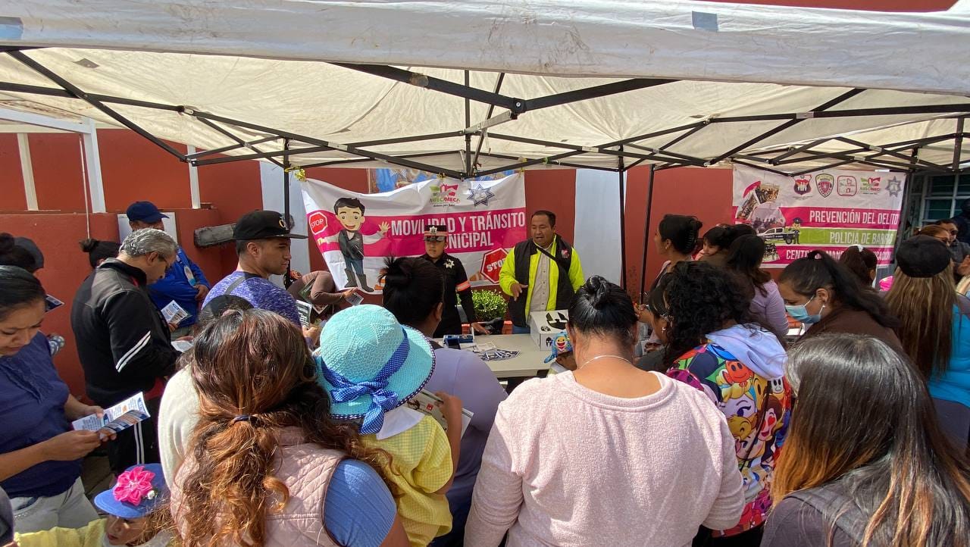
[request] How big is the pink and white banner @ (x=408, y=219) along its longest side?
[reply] My estimate is 1.60 m.
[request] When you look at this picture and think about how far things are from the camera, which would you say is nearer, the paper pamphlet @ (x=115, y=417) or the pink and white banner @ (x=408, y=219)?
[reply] It's the paper pamphlet.
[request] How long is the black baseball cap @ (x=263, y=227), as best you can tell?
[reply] My estimate is 0.28 m.
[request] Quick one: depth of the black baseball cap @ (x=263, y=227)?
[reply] 2.08 m, roughly.
